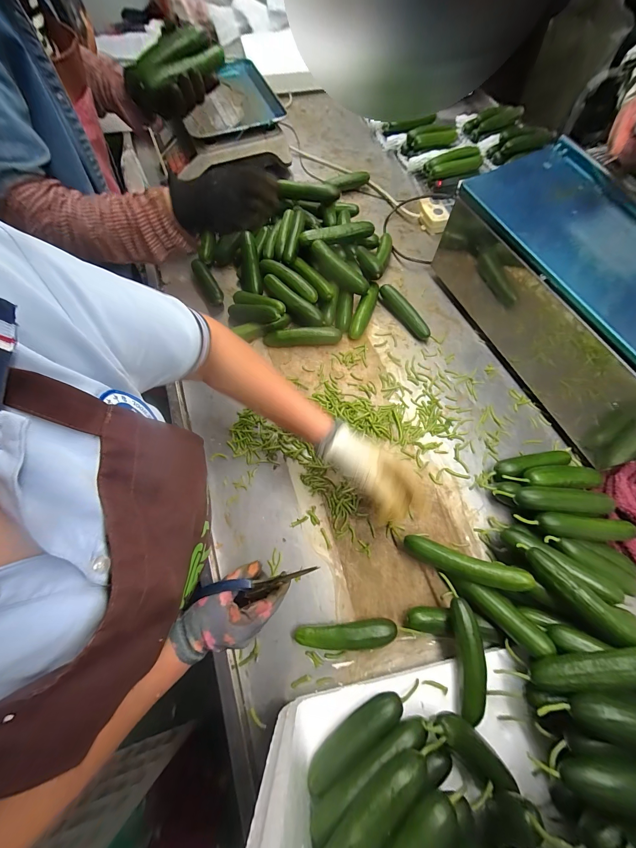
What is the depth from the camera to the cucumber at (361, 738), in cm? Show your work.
Edges: (307, 782), (399, 696)
Physical span parallel to the image plane ≈ 13.8 cm
Apparent span = √((399 - 307)² + (782 - 696)²) = 126 px
Focal length ≈ 290 px
Distance = focal length × physical span / apparent span = 290 × 13.8 / 126 = 31.8 cm
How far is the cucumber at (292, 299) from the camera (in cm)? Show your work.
Edges: (263, 279), (323, 325)
Physical span parallel to the image plane ≈ 14.4 cm
Apparent span = √((323 - 263)² + (325 - 279)²) = 76 px
Distance = focal length × physical span / apparent span = 290 × 14.4 / 76 = 54.9 cm
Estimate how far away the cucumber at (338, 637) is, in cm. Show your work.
Edges: (295, 641), (397, 631)
Physical span parallel to the image plane ≈ 13.3 cm
Apparent span = √((397 - 295)² + (641 - 631)²) = 102 px
Distance = focal length × physical span / apparent span = 290 × 13.3 / 102 = 37.8 cm
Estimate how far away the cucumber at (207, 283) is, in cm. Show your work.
Edges: (192, 260), (220, 308)
Physical span parallel to the image plane ≈ 11.7 cm
Apparent span = √((220 - 192)² + (308 - 260)²) = 56 px
Distance = focal length × physical span / apparent span = 290 × 11.7 / 56 = 60.6 cm
